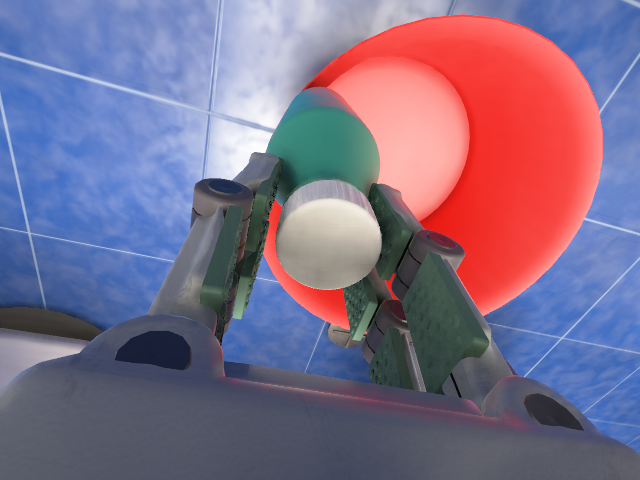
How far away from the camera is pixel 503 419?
0.042 meters

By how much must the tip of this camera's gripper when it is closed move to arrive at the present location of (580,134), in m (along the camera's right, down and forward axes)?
(0.264, -0.106, 0.181)

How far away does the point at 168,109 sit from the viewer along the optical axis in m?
0.505

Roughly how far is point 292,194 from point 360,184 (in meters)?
0.034

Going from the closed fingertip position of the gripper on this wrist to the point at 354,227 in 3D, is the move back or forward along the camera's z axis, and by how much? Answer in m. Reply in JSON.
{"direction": "back", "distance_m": 0.042}

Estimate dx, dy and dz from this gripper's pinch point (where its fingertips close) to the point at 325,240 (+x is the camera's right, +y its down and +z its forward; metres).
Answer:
(0.004, 0.000, -0.040)

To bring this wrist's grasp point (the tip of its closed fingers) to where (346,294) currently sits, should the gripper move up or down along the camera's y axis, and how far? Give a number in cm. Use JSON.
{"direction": "down", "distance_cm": 2.5}

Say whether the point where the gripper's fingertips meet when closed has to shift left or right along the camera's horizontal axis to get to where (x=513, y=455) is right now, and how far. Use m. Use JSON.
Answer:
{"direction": "right", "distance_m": 0.025}

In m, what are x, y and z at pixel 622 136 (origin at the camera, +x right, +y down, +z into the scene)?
(0.546, -0.187, 0.556)

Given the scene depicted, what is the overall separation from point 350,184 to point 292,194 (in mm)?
19

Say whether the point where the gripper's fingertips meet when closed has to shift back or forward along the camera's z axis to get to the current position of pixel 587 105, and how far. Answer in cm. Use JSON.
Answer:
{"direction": "forward", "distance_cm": 16.0}

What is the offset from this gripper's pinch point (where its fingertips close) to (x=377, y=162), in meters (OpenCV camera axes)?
(0.030, -0.037, 0.019)

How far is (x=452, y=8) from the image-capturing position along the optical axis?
0.450m

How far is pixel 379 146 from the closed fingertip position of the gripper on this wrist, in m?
0.458

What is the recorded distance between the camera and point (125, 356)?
0.115 feet

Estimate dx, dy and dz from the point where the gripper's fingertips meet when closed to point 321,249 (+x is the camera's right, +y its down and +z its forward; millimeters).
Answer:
(3, 3, -38)

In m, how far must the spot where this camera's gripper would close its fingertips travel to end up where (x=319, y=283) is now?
0.035

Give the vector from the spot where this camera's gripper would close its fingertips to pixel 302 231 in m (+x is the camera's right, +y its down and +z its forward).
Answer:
(-0.003, -0.002, -0.041)

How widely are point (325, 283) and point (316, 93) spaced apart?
0.156 m

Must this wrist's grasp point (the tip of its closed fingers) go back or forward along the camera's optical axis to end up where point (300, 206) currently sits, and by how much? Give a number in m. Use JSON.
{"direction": "back", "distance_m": 0.044}
